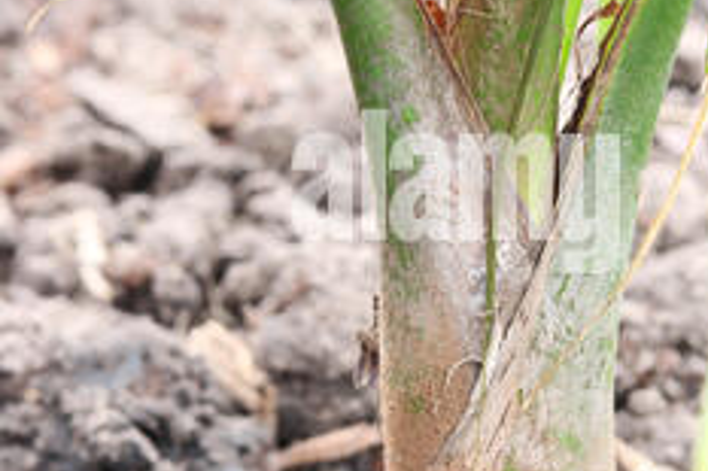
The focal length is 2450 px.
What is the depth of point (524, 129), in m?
0.732
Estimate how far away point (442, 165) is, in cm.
71.9
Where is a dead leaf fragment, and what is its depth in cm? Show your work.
Location: (232, 369)
Edge pixels: (199, 329), (271, 414)
Size in pixels = √((271 − 199)² + (414 − 329)²) = 111 px
True size ≈ 4.7 cm
Distance from the camera = focal length × true size / size in pixels = 2450 × 4.7 / 111 = 103.7 cm
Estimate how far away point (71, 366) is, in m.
0.978
